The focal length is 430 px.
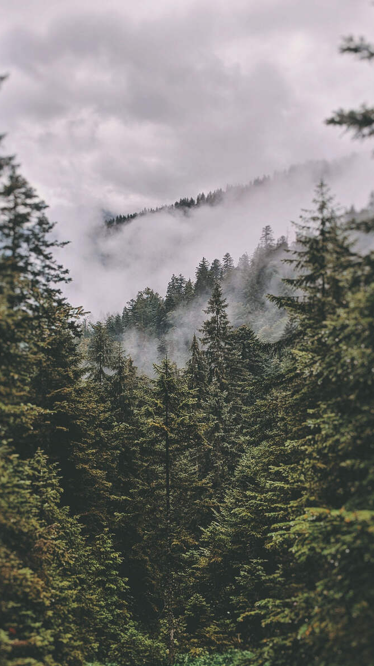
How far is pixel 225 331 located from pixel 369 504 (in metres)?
38.4

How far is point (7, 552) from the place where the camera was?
679 centimetres

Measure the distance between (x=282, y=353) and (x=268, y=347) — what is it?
12.9 meters

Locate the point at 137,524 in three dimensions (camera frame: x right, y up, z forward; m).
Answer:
(-2.39, -9.21, 19.56)

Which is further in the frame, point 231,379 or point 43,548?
point 231,379

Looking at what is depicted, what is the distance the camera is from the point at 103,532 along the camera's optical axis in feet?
57.8

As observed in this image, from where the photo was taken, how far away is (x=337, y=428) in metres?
6.68

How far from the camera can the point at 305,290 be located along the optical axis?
11803mm

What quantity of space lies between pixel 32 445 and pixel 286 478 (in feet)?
28.8

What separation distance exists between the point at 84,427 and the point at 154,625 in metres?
11.1

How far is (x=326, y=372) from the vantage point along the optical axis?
7212 millimetres

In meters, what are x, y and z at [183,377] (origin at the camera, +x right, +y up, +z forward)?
(-0.38, -4.97, 45.15)

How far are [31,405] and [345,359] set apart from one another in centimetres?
607

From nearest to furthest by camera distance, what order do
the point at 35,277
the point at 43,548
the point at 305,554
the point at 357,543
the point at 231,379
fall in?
1. the point at 357,543
2. the point at 305,554
3. the point at 43,548
4. the point at 35,277
5. the point at 231,379

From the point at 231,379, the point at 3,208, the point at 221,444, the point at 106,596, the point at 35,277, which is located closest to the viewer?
the point at 3,208

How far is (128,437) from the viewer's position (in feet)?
86.6

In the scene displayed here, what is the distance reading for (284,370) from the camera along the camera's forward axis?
12367 mm

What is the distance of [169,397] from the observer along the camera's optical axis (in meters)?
18.9

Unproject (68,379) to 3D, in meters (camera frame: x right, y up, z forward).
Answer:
(-4.74, -1.98, 17.12)

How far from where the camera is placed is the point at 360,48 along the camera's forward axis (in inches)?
217

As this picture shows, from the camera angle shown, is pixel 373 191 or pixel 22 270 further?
pixel 22 270

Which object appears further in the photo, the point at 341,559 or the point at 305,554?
the point at 305,554

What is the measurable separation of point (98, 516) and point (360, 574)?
14.6 m
